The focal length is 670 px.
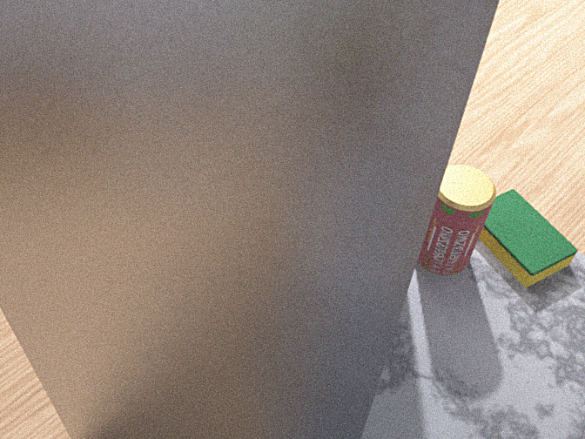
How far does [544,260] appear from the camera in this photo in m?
0.766

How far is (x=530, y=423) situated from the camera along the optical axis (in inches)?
26.38

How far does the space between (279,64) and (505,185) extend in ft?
2.338

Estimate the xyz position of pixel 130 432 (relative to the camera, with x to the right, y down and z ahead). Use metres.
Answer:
(-0.135, 0.177, 0.549)

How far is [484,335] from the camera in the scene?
28.83 inches

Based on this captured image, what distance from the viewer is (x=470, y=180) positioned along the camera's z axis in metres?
0.712

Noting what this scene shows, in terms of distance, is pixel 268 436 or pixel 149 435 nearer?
pixel 268 436

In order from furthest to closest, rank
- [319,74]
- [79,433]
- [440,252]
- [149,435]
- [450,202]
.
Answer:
[440,252], [450,202], [79,433], [149,435], [319,74]

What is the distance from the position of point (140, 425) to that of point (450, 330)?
36.1 cm

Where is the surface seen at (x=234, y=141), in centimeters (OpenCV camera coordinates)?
(-2.3, -3.1, 26.0)

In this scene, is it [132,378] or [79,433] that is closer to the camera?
[132,378]

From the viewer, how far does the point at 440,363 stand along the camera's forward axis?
2.323 ft

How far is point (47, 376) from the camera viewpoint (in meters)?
0.506

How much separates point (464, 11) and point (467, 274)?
0.622 meters

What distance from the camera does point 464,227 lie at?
71.1 centimetres

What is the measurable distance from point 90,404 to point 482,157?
2.019ft

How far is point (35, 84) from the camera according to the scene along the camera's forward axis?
0.875 feet

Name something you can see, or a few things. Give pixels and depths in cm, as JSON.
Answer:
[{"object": "can", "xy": [457, 219], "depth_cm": 70.2}, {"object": "sponge", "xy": [525, 239], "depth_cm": 78.4}]
